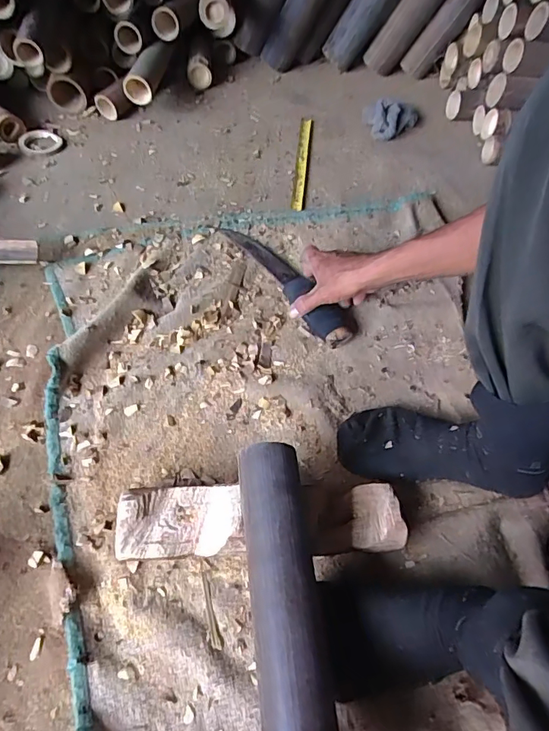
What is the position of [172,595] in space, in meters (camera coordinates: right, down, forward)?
(-0.107, 0.241, 0.495)

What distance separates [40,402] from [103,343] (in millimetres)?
109

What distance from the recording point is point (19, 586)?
1.590ft

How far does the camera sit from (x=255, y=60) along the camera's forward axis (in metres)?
1.07

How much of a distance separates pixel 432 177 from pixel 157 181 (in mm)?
520

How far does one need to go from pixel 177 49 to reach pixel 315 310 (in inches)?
26.47

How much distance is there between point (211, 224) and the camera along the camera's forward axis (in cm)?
79.2

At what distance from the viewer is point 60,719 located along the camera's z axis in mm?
430

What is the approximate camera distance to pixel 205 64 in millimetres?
988

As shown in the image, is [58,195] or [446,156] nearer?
[58,195]

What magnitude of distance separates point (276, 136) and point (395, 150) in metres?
0.24

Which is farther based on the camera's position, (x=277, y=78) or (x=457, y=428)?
(x=277, y=78)

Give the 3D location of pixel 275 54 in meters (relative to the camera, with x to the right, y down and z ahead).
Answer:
(0.001, -0.680, 1.041)

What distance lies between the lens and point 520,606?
0.34 metres

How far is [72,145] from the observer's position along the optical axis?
887mm

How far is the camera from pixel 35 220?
0.77 metres

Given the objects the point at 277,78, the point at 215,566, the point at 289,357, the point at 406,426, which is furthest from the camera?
the point at 277,78

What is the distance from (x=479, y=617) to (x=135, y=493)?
0.33m

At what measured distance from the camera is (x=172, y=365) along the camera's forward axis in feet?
2.10

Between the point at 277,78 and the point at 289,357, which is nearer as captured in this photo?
the point at 289,357

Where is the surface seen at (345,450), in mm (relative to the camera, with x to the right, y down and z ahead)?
(86, 103, 582)

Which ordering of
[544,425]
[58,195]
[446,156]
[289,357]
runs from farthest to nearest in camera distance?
[446,156], [58,195], [289,357], [544,425]

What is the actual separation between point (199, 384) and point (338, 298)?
0.22 m
